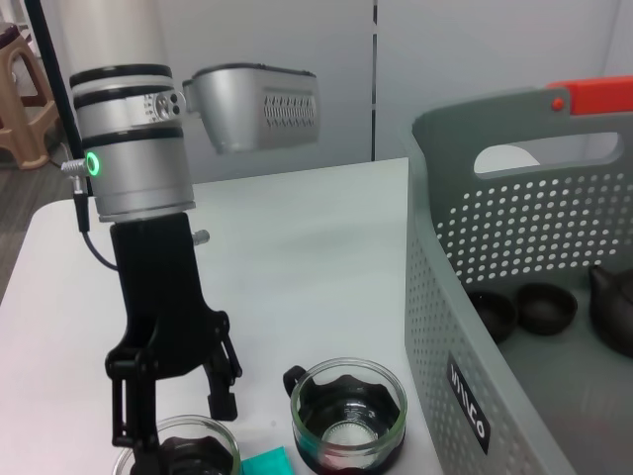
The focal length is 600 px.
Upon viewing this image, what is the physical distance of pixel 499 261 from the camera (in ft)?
1.650

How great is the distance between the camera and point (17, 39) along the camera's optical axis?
7.065 feet

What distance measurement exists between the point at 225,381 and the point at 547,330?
10.45 inches

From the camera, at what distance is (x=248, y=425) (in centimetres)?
43.7

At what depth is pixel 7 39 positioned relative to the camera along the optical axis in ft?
6.850

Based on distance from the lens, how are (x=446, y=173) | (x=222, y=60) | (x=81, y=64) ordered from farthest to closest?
(x=222, y=60) → (x=446, y=173) → (x=81, y=64)

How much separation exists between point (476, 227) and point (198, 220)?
0.314m

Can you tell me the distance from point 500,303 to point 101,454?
1.080 ft

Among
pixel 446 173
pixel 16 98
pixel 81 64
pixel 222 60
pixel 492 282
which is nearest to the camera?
pixel 81 64

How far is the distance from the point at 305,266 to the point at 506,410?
0.345m

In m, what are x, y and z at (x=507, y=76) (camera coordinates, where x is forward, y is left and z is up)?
(0.820, -0.252, 0.223)

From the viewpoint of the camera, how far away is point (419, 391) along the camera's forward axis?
0.429 meters

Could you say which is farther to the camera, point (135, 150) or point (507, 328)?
point (507, 328)

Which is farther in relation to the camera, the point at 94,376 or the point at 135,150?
the point at 94,376

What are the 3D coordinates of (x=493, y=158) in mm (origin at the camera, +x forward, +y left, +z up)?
(747, -212, 102)

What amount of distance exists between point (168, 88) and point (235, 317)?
0.808 ft

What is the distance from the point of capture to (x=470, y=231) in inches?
18.72

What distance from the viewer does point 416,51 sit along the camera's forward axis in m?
0.782

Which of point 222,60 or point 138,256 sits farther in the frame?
point 222,60

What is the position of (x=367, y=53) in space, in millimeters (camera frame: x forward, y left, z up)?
(773, -58, 241)

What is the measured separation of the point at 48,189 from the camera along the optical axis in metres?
2.096

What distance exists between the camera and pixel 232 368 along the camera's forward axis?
402 mm

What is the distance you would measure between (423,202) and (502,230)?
16.1 centimetres
